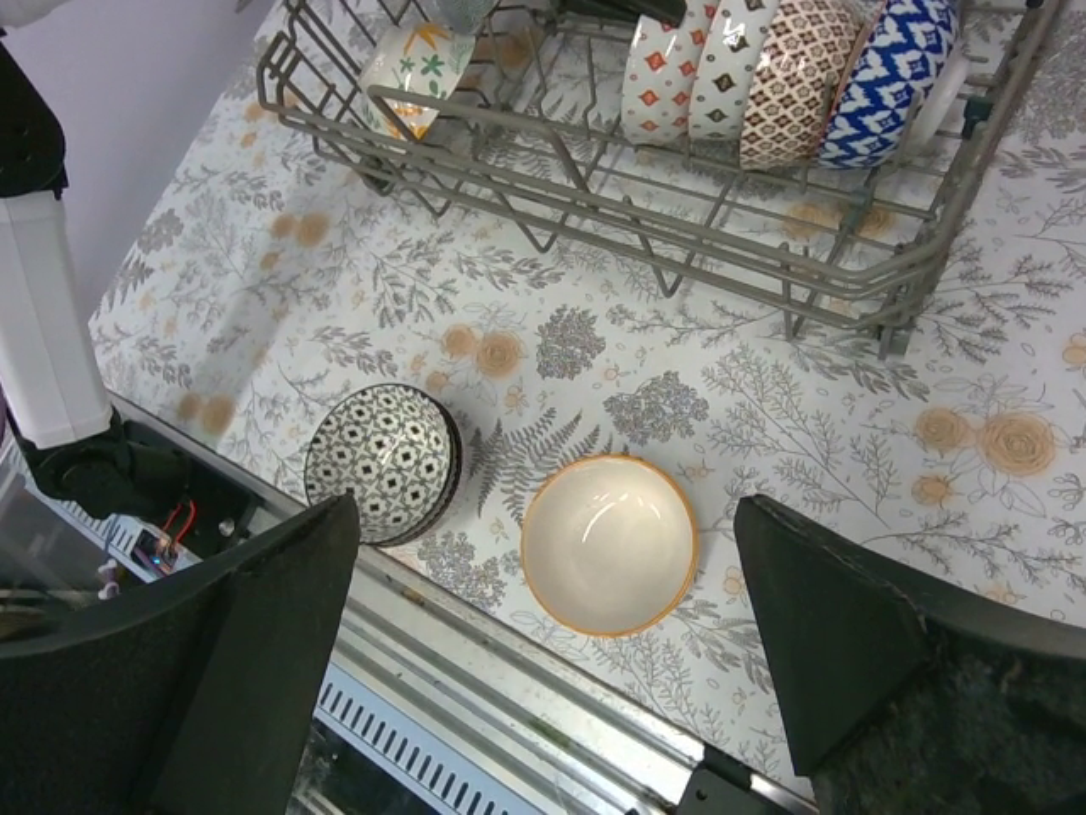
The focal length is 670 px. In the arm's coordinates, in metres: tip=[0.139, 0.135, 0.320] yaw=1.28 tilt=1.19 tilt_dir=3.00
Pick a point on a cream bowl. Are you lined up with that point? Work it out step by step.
Cream bowl: pixel (608, 539)
Where the gripper would land if lowered vertically: (717, 576)
Error right in the image: about -0.067 m
Error up in the image: about 0.025 m
Image right, in the arm's axes = (cos(yaw), sin(yaw)) = (cos(1.28), sin(1.28)) = (0.287, 0.958)
Image up, in the arm's axes = (-sin(yaw), cos(yaw)) = (-0.958, 0.287)
Move = error right * image right + error up * image up = -0.067 * (0.287, 0.958) + 0.025 * (-0.958, 0.287) = (-0.043, -0.057) m
Target = tip + move = (0.139, 0.135) + (-0.043, -0.057) = (0.096, 0.078) m
Length of the move = sqrt((-0.043)^2 + (-0.057)^2) = 0.071 m
Lined up (within 0.02 m)? 0.071 >= 0.02, so no
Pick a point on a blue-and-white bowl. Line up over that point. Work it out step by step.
Blue-and-white bowl: pixel (903, 58)
Where the gripper would land if lowered vertically: (717, 576)
Error right in the image: about 0.130 m
Error up in the image: about 0.259 m
Image right, in the arm's axes = (cos(yaw), sin(yaw)) = (cos(1.28), sin(1.28)) = (0.287, 0.958)
Image up, in the arm's axes = (-sin(yaw), cos(yaw)) = (-0.958, 0.287)
Move = error right * image right + error up * image up = 0.130 * (0.287, 0.958) + 0.259 * (-0.958, 0.287) = (-0.211, 0.199) m
Target = tip + move = (0.139, 0.135) + (-0.211, 0.199) = (-0.072, 0.334) m
Length of the move = sqrt((-0.211)^2 + 0.199^2) = 0.290 m
Lined up already (within 0.02 m)? 0.290 >= 0.02, so no
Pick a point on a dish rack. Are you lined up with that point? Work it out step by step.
Dish rack: pixel (845, 250)
Where the gripper would land if lowered vertically: (717, 576)
Error right in the image: about 0.102 m
Error up in the image: about 0.221 m
Image right, in the arm's axes = (cos(yaw), sin(yaw)) = (cos(1.28), sin(1.28)) = (0.287, 0.958)
Image up, in the arm's axes = (-sin(yaw), cos(yaw)) = (-0.958, 0.287)
Move = error right * image right + error up * image up = 0.102 * (0.287, 0.958) + 0.221 * (-0.958, 0.287) = (-0.182, 0.161) m
Target = tip + move = (0.139, 0.135) + (-0.182, 0.161) = (-0.043, 0.296) m
Length of the move = sqrt((-0.182)^2 + 0.161^2) = 0.243 m
Lined up (within 0.02 m)? 0.243 >= 0.02, so no
